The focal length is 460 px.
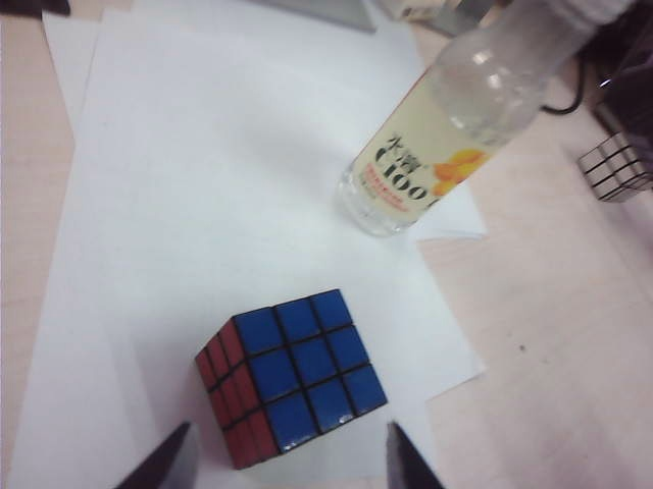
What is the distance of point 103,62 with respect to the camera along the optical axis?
29.0 cm

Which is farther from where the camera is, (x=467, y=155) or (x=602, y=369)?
(x=602, y=369)

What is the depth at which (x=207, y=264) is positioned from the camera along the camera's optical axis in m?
0.26

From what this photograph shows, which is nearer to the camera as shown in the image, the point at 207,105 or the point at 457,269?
the point at 207,105

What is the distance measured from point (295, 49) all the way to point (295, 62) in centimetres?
1.7

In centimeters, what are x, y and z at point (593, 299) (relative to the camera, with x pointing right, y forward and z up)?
(24.1, 43.4, -5.0)

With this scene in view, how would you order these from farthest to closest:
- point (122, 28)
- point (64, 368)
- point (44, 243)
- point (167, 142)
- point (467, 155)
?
point (122, 28), point (167, 142), point (467, 155), point (44, 243), point (64, 368)

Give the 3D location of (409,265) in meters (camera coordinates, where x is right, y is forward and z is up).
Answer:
(0.054, 0.336, -0.014)

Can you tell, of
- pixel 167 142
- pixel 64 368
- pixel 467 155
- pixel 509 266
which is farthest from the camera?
pixel 509 266

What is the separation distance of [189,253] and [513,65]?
7.64 inches

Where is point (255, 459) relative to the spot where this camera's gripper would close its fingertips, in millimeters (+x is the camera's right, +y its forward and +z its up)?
(-24, 98, -51)

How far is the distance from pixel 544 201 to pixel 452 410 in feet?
0.90

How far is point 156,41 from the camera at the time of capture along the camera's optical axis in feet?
1.05

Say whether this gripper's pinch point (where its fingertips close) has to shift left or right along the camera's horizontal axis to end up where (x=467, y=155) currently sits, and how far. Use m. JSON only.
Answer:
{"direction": "right", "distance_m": 0.084}

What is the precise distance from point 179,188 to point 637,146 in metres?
0.50

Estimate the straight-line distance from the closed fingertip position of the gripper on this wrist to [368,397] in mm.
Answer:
113

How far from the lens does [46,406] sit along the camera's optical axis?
0.631 ft

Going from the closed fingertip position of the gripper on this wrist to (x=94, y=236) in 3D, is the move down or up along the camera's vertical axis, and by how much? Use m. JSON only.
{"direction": "up", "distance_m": 0.042}

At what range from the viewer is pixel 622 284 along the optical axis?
47.5 cm

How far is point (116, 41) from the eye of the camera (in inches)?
11.96

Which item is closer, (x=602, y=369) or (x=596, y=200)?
(x=602, y=369)

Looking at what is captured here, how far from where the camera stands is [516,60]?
228 mm

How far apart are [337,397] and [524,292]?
9.84 inches

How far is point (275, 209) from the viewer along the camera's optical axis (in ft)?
0.98

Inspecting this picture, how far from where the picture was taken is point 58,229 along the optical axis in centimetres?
22.9

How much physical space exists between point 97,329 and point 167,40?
21.4 centimetres

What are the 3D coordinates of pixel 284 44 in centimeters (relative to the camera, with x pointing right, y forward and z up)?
(-4.3, 38.9, 16.9)
